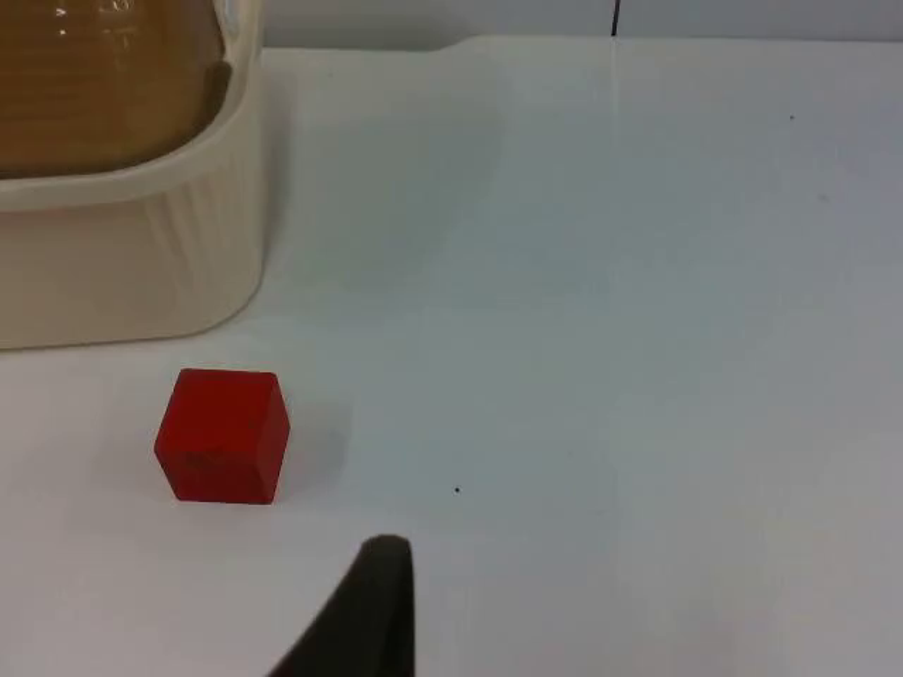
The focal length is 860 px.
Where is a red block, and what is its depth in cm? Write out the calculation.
Position in the image: (223, 430)
Edges: (219, 501), (225, 371)
Size in pixels = √((225 − 219)² + (501 − 371)²) = 130 px
True size ≈ 6.6 cm
Distance = focal length × true size ÷ size in pixels = 860 × 6.6 ÷ 130 = 43.7 cm
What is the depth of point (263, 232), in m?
0.564
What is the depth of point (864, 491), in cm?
44.0
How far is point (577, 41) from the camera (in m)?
0.725
